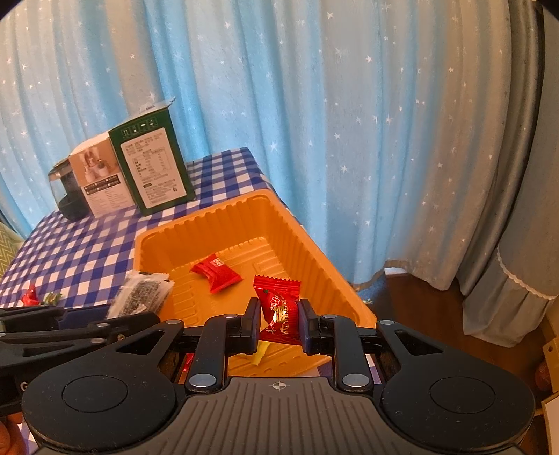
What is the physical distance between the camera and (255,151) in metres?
0.774

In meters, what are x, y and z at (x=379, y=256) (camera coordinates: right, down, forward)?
(0.442, 0.059, 1.084)

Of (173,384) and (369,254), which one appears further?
(369,254)

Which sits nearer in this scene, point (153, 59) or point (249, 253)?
point (249, 253)

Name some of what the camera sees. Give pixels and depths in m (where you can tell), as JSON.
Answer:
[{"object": "orange plastic tray", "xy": [300, 231], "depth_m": 0.302}, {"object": "dark jar", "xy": [68, 196], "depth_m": 0.539}, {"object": "red wrapped candy", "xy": [280, 308], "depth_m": 0.138}, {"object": "yellow wrapper", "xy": [260, 352]}, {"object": "green box", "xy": [154, 168], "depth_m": 0.458}]

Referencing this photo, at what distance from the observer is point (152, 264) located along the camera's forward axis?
0.333 meters

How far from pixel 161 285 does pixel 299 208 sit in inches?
31.23

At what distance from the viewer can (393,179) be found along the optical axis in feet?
2.723

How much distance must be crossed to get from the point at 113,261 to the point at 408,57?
0.905m

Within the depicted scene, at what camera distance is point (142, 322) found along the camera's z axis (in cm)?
14.4

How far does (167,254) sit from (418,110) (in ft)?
2.677

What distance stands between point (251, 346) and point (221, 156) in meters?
0.684

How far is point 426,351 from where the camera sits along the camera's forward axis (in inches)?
2.71

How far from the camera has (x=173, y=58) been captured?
607 mm

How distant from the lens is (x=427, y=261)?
3.571ft

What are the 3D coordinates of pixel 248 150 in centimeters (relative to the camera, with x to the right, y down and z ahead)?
(-8.5, -25.9, 70.9)

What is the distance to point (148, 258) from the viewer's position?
331 mm

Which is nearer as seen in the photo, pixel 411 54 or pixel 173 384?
pixel 173 384
